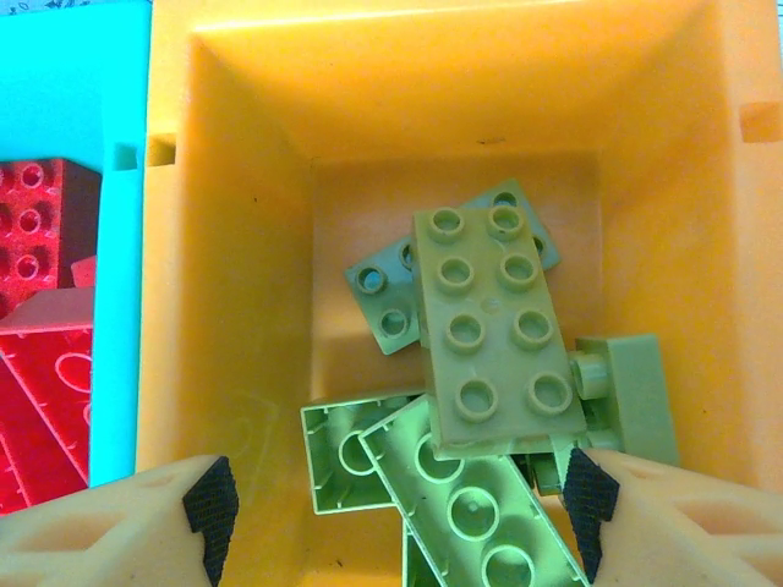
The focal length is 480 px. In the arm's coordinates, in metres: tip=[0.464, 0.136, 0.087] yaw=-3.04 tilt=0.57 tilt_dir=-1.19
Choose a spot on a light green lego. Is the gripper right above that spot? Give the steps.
Light green lego: pixel (496, 357)
Going straight down, the gripper lands at: (421, 440)
Offset right in the image ≈ 0.019 m
Offset up in the image ≈ 0.022 m
Image right, in the arm's axes = (cos(yaw), sin(yaw)) = (cos(-3.04), sin(-3.04)) = (-0.995, -0.101)
Image up, in the arm's axes = (-sin(yaw), cos(yaw)) = (0.101, -0.995)
Move = offset right × image right + offset up × image up = 0.019 × (-0.995, -0.101) + 0.022 × (0.101, -0.995) = (-0.017, -0.024) m
New position = tip + move = (0.464, 0.136) + (-0.017, -0.024) = (0.447, 0.112) m
Length of the move = √((-0.017)² + (-0.024)²) = 0.029 m
Lined up (within 0.02 m)? 0.029 ≥ 0.02, so no
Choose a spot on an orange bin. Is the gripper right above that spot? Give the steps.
Orange bin: pixel (311, 121)
Going straight down, the gripper lands at: (421, 440)
Offset right in the image ≈ -0.030 m
Offset up in the image ≈ 0.090 m
Image right, in the arm's axes = (cos(yaw), sin(yaw)) = (cos(-3.04), sin(-3.04)) = (-0.995, -0.101)
Image up, in the arm's axes = (-sin(yaw), cos(yaw)) = (0.101, -0.995)
Move = offset right × image right + offset up × image up = -0.030 × (-0.995, -0.101) + 0.090 × (0.101, -0.995) = (0.039, -0.087) m
New position = tip + move = (0.464, 0.136) + (0.039, -0.087) = (0.503, 0.049) m
Length of the move = √(0.039² + (-0.087)²) = 0.095 m
Lined up (within 0.02 m)? 0.095 ≥ 0.02, so no
